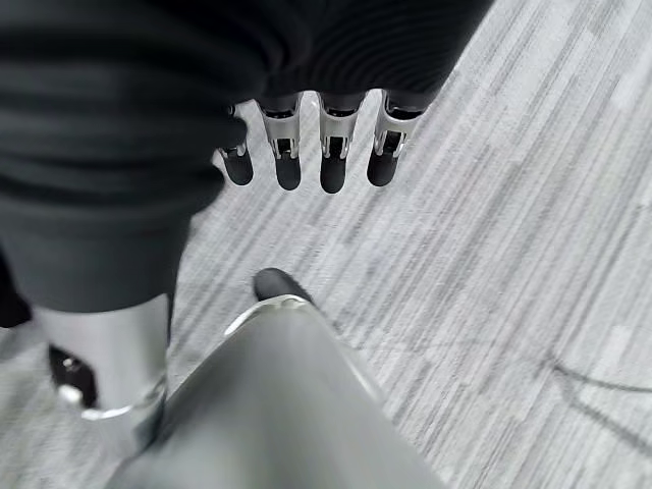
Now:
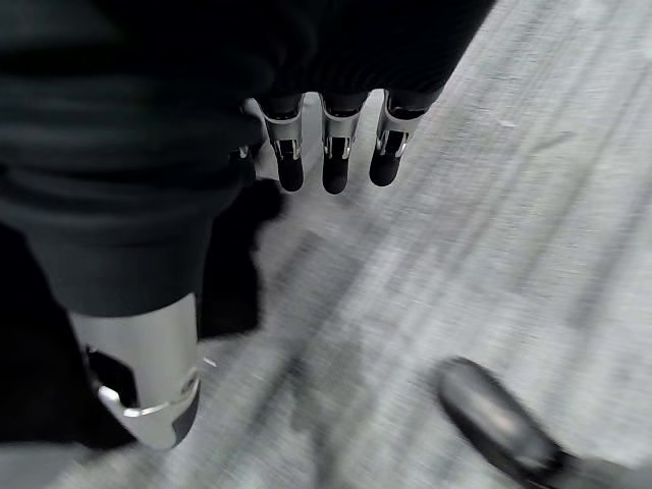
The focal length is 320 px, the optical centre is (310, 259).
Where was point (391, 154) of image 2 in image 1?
on the gripper
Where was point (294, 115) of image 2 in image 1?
on the gripper
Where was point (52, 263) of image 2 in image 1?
on the gripper
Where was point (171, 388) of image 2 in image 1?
on the gripper
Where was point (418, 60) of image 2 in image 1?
on the gripper
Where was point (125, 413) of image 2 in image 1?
on the gripper
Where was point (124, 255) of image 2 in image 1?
on the gripper
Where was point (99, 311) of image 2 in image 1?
on the gripper
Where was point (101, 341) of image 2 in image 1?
on the gripper
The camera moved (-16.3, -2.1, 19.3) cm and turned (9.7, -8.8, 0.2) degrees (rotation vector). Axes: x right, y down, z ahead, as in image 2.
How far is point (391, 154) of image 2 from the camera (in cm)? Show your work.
Match in image 1: it moves with the camera, so can't triangulate
Depth ≈ 15.1 cm
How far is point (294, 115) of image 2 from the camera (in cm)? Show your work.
Match in image 1: it moves with the camera, so can't triangulate
Depth ≈ 14.2 cm
